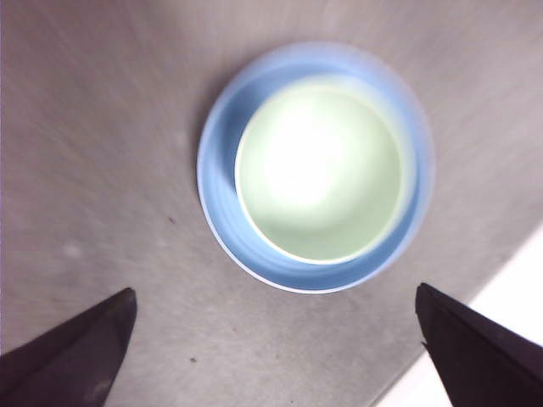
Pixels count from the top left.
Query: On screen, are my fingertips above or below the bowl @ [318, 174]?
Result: below
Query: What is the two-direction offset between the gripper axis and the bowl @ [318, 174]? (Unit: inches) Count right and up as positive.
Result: 1.4, -1.0
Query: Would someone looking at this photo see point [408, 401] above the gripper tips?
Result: no
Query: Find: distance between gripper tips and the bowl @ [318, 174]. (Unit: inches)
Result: 9.1
